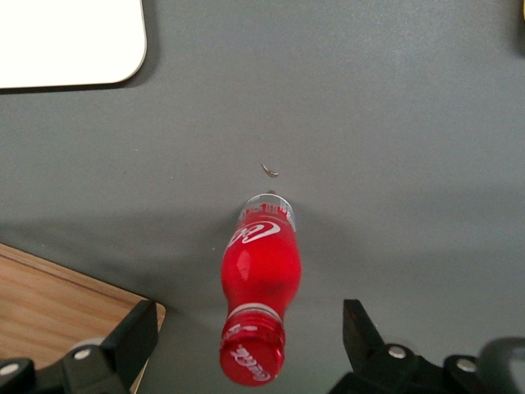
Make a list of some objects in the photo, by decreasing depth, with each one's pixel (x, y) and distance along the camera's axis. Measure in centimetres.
- white tray: [43, 43]; 26.6 cm
- wooden board: [47, 308]; 26.5 cm
- red coca-cola bottle: [261, 267]; 17.8 cm

